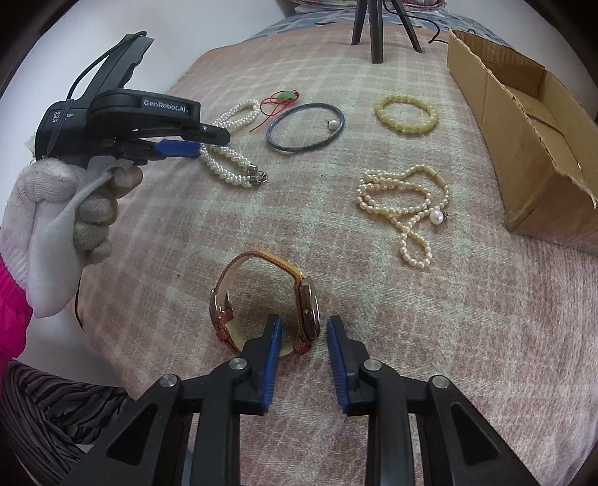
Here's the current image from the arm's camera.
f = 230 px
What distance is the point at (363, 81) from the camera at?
around 189 mm

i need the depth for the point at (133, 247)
around 191 mm

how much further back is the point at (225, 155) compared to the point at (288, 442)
around 91 mm

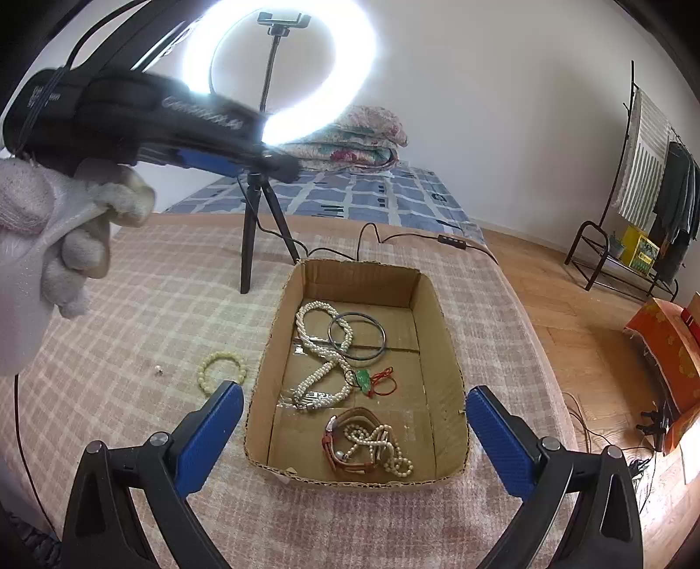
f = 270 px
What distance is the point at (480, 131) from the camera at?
around 1244 mm

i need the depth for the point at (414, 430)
around 237 mm

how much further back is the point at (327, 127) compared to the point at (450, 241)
around 376 mm

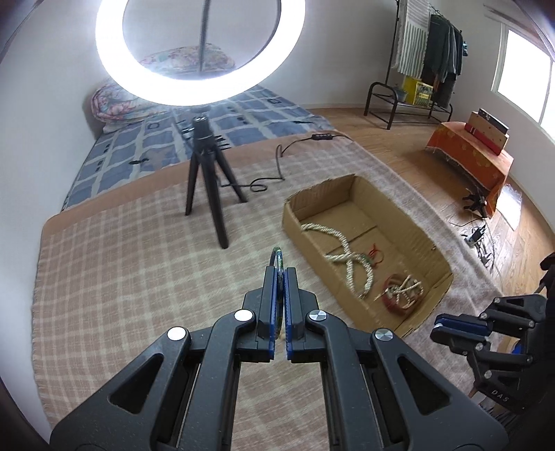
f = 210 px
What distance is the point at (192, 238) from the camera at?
around 350 mm

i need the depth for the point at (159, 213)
around 383 mm

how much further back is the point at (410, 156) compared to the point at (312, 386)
around 1090 mm

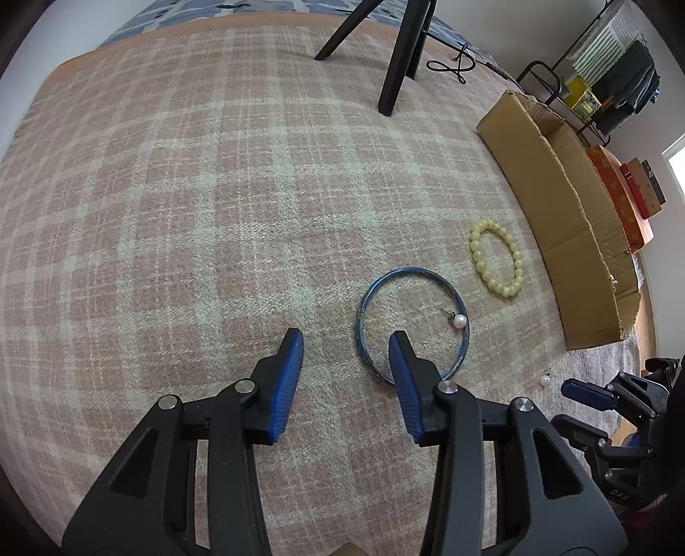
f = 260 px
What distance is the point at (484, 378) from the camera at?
around 141 mm

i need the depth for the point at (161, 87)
around 153 mm

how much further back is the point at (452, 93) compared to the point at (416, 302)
around 115 mm

